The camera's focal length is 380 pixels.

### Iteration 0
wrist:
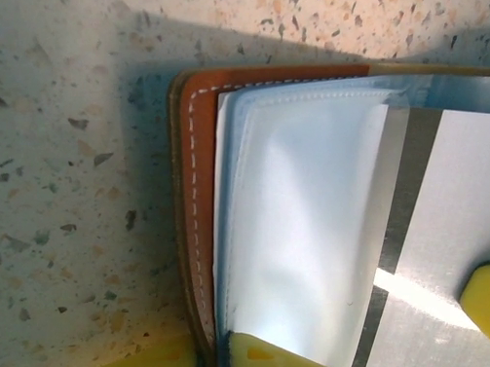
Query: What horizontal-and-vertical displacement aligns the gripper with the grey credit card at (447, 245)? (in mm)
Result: 63 right / 19 up
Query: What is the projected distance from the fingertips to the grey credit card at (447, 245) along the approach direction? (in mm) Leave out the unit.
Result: 21

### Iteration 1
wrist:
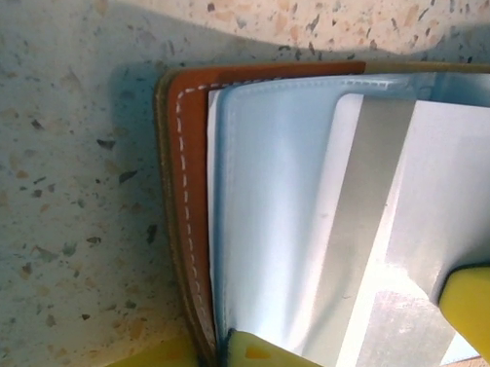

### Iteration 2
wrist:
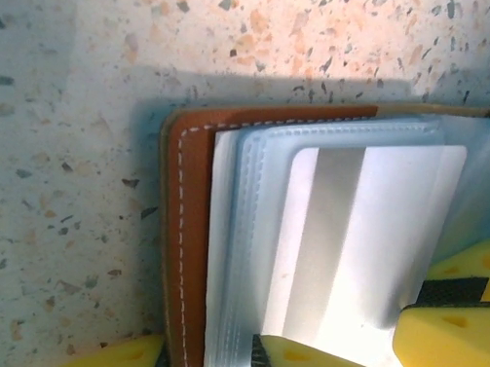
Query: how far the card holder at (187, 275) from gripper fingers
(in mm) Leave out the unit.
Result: 29
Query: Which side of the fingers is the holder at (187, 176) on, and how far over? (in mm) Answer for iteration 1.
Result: 5 left
